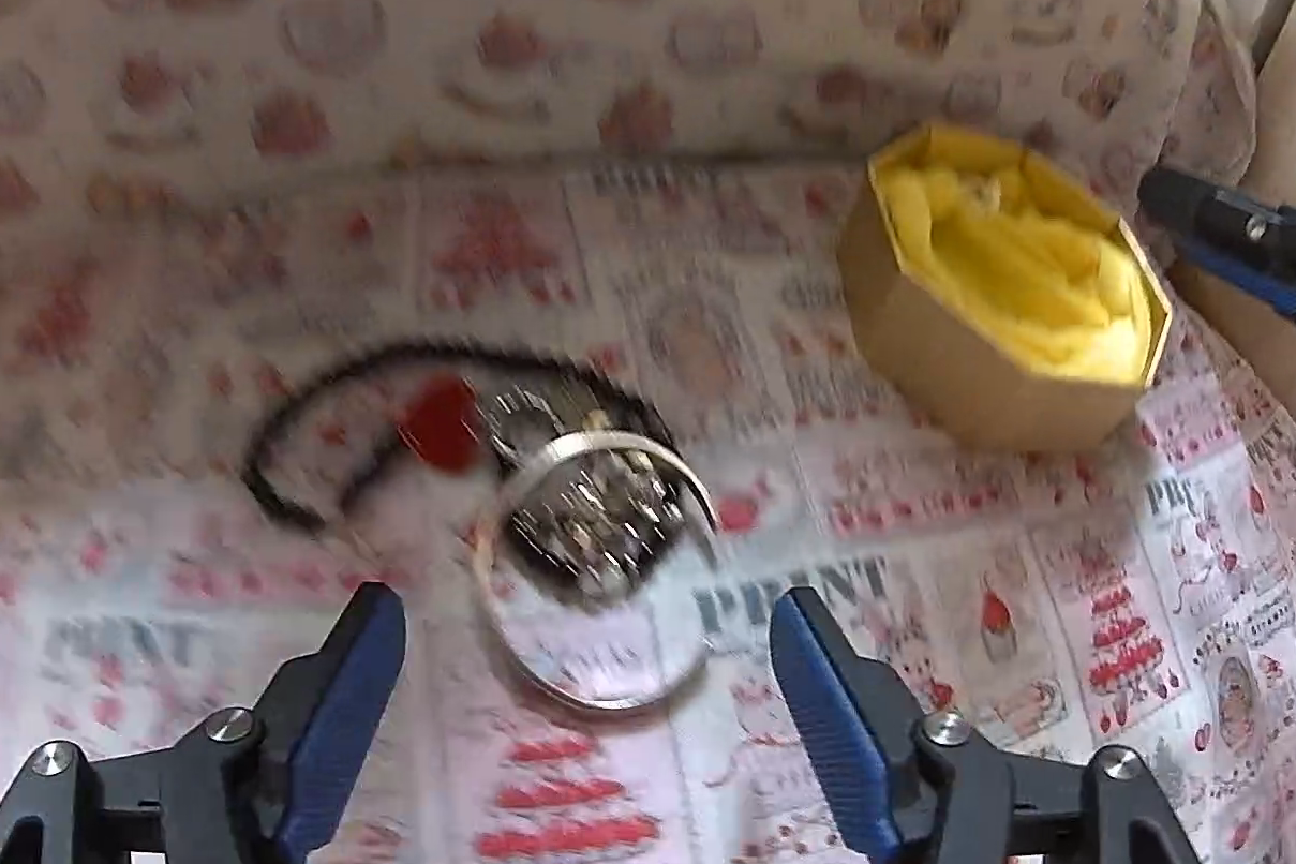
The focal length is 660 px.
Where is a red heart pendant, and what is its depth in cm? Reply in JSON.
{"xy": [438, 426], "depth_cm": 17.1}
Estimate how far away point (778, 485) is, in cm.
17.0
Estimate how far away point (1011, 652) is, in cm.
14.7
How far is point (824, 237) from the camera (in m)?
0.226
